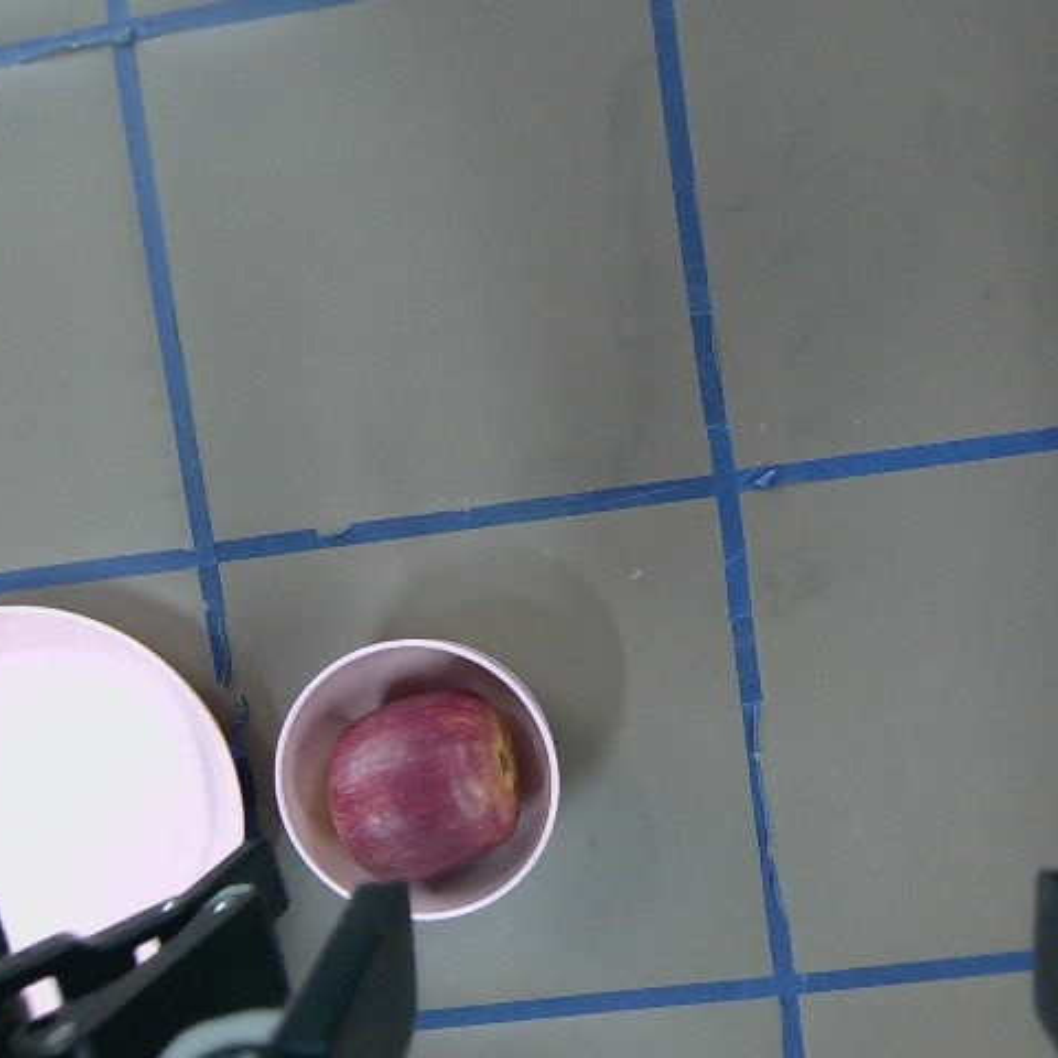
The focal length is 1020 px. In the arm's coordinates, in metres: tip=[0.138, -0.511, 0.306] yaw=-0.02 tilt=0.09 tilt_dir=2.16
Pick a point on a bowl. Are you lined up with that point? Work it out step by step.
Bowl: at (389, 671)
Where the gripper would land: (710, 640)
Gap right in the image ≈ -0.141 m
Gap up in the image ≈ -0.009 m
Image right, in the arm's axes = (cos(yaw), sin(yaw)) = (cos(-0.02), sin(-0.02)) = (1.000, -0.020)
Image up, in the arm's axes = (-sin(yaw), cos(yaw)) = (0.020, 1.000)
Move = gap right × image right + gap up × image up = -0.141 × (1.000, -0.020) + (-0.009) × (0.020, 1.000) = (-0.141, -0.006) m
New position = tip + move = (0.138, -0.511) + (-0.141, -0.006) = (-0.003, -0.517) m
Length of the move = √((-0.141)² + (-0.006)²) = 0.141 m
Lined up (within 0.02 m)? 0.141 ≥ 0.02, so no
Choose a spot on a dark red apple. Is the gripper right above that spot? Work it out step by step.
Dark red apple: at (424, 772)
Where the gripper would land: (710, 640)
Gap right in the image ≈ -0.114 m
Gap up in the image ≈ -0.042 m
Image right, in the arm's axes = (cos(yaw), sin(yaw)) = (cos(-0.02), sin(-0.02)) = (1.000, -0.020)
Image up, in the arm's axes = (-sin(yaw), cos(yaw)) = (0.020, 1.000)
Move = gap right × image right + gap up × image up = -0.114 × (1.000, -0.020) + (-0.042) × (0.020, 1.000) = (-0.115, -0.040) m
New position = tip + move = (0.138, -0.511) + (-0.115, -0.040) = (0.023, -0.551) m
Length of the move = √((-0.115)² + (-0.040)²) = 0.122 m
Lined up (within 0.02 m)? 0.122 ≥ 0.02, so no
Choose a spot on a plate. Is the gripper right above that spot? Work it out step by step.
Plate: at (87, 792)
Where the gripper would land: (710, 640)
Gap right in the image ≈ -0.294 m
Gap up in the image ≈ -0.068 m
Image right, in the arm's axes = (cos(yaw), sin(yaw)) = (cos(-0.02), sin(-0.02)) = (1.000, -0.020)
Image up, in the arm's axes = (-sin(yaw), cos(yaw)) = (0.020, 1.000)
Move = gap right × image right + gap up × image up = -0.294 × (1.000, -0.020) + (-0.068) × (0.020, 1.000) = (-0.295, -0.062) m
New position = tip + move = (0.138, -0.511) + (-0.295, -0.062) = (-0.157, -0.573) m
Length of the move = √((-0.295)² + (-0.062)²) = 0.301 m
Lined up (within 0.02 m)? 0.301 ≥ 0.02, so no
